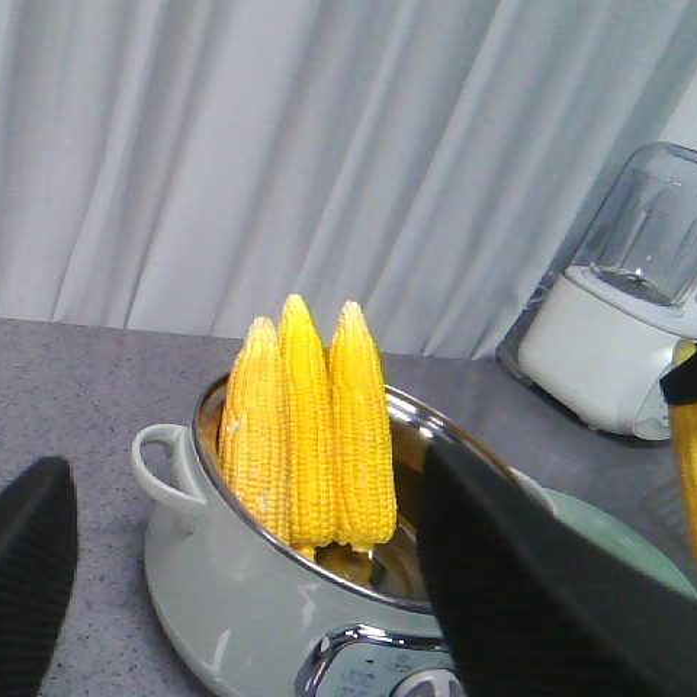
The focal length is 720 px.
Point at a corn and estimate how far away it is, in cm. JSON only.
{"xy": [368, 508], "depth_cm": 49.6}
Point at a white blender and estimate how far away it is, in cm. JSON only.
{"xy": [642, 286], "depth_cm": 96.9}
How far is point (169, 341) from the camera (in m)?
0.83
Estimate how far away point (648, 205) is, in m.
0.95
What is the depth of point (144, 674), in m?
0.44
